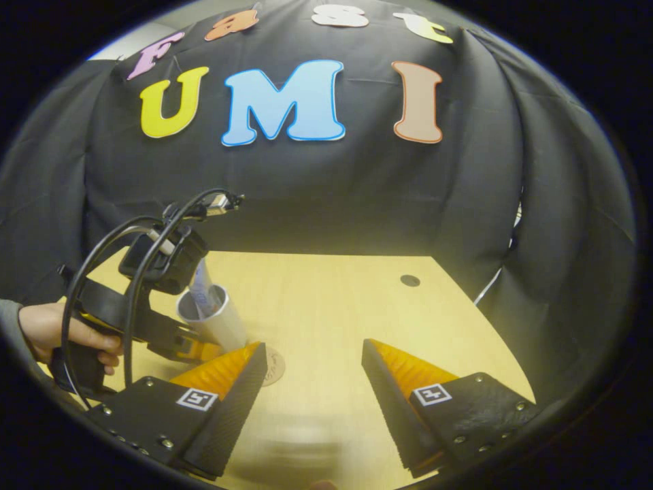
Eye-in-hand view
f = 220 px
At what distance from the camera does pixel column 428, row 371 appear? Report lengths in cm. No need to be exact.

9 centimeters

Estimate the distance from the camera to pixel column 393, row 274. Report lengths in cm. No need to be exact.

55 centimeters

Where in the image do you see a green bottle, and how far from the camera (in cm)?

I can't tell, because I don't see any green bottle.

how far is it the coaster at column 275, row 364 to pixel column 300, row 203
Report lengths in cm. No need to be exact.

46 centimeters

